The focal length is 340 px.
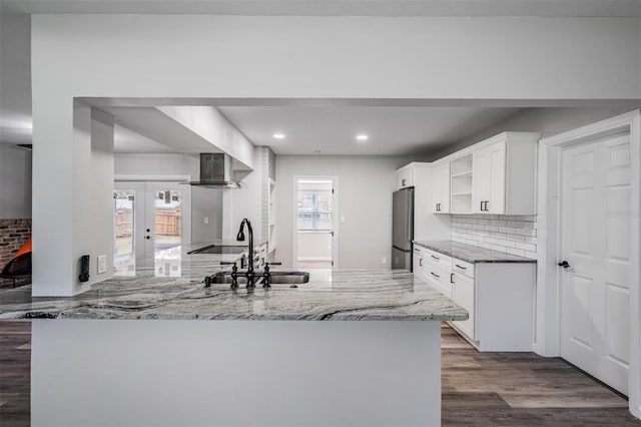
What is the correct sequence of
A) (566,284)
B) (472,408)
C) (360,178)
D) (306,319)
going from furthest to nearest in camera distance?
(360,178), (566,284), (472,408), (306,319)

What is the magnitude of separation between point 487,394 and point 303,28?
2792 millimetres

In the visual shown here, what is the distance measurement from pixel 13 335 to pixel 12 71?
2814mm

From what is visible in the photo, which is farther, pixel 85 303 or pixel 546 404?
pixel 546 404

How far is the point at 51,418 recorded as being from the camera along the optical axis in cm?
183

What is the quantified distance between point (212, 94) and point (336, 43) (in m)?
0.73

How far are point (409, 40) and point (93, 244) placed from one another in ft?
7.15

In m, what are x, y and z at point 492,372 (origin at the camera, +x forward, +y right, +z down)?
(2.89, 1.46, 1.35)

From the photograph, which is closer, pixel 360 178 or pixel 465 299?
pixel 465 299

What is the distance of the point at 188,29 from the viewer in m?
1.86

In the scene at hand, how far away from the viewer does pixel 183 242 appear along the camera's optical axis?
19.8ft

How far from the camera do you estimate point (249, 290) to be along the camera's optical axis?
6.84 ft

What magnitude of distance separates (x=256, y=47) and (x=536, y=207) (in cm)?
291

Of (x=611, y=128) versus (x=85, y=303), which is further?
(x=611, y=128)

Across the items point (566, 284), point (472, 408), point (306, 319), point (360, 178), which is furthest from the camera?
point (360, 178)

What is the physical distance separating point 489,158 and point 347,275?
7.41 ft

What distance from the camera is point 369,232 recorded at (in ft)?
21.7

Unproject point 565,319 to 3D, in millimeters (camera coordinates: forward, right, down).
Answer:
(3113, 2239, 966)

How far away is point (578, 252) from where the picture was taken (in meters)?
2.96

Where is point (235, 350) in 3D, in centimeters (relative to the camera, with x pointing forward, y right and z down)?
(185, -46, 74)

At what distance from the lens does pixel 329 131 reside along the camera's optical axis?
461 cm

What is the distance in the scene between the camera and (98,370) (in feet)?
6.01

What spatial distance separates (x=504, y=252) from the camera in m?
3.83
